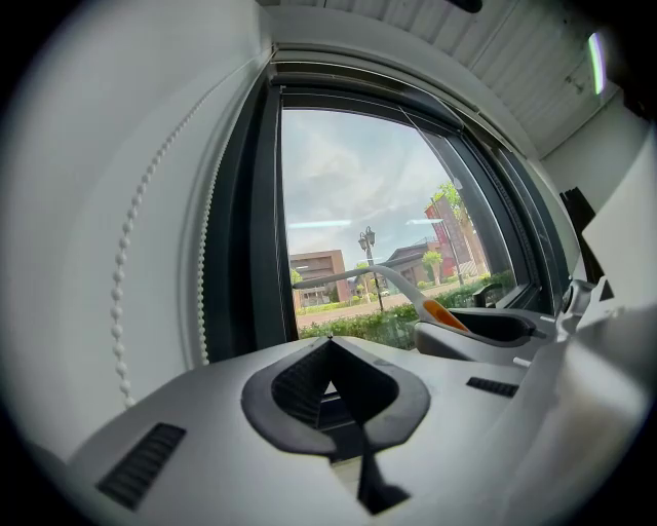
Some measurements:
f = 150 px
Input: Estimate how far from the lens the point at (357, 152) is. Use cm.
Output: 40.2 centimeters
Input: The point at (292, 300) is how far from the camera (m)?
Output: 0.183 meters
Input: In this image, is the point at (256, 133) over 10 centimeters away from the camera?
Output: yes
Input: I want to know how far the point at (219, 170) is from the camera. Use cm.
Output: 14.6 centimeters
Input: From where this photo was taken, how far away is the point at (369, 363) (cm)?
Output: 6.7 centimeters
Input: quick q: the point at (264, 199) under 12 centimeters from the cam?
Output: no
